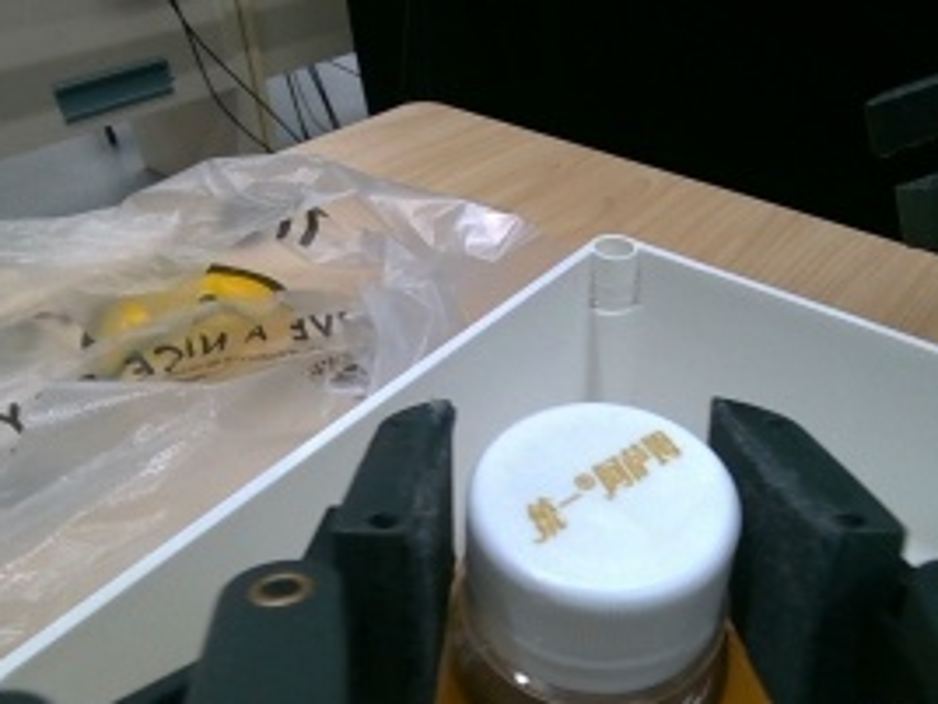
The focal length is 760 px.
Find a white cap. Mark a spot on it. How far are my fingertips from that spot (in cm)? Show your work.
Where the fingertips would meet: at (566, 471), depth: about 11.4 cm
White cap: at (600, 530), depth: about 8.0 cm
Forward = object depth - fingertip depth = 8.0 - 11.4 = -3.4 cm
Right of the fingertips: about 0.1 cm
Down from the fingertips: about 0.4 cm
Distance = sqrt(forward^2 + right^2 + down^2) = sqrt((-3.4)^2 + 0.1^2 + 0.4^2) = 3.4 cm
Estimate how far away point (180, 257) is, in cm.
33.6
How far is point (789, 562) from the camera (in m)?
0.078
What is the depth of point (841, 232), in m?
0.475
